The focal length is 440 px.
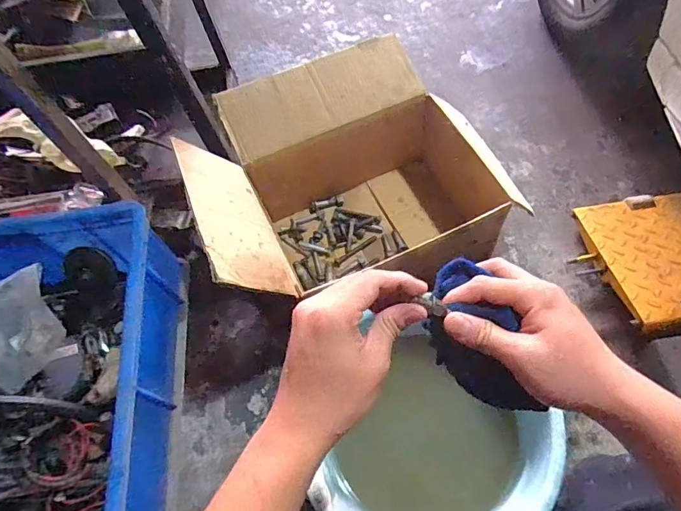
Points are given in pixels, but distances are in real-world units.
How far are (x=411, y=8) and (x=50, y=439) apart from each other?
1417 millimetres

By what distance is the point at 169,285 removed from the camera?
2.318 feet

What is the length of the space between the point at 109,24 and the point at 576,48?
107.9cm

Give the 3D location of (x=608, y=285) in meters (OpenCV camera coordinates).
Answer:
(0.546, 0.061, 0.862)

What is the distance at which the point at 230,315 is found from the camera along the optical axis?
958 millimetres

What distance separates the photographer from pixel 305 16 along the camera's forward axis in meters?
1.426

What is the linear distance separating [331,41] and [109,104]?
0.642 meters

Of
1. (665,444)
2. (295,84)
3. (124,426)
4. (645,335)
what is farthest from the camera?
(295,84)

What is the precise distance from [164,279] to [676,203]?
1029 mm

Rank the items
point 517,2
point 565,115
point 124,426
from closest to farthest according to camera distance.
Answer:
point 124,426 < point 565,115 < point 517,2

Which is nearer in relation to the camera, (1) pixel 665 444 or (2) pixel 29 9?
(1) pixel 665 444

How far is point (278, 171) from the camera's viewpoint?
922 mm

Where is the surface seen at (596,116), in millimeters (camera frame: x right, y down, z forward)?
(658, -356, 1092)

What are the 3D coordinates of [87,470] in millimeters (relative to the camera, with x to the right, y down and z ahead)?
(-297, 254, 552)

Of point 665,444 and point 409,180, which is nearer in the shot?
point 665,444

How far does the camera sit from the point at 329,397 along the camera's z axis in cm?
27.6

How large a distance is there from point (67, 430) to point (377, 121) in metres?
0.726

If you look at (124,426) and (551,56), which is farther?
(551,56)

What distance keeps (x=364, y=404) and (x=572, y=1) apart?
1.307 meters

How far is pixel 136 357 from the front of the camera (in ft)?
1.832

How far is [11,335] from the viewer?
1.970 ft

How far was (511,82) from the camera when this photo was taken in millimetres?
1193

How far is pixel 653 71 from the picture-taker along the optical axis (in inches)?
34.73
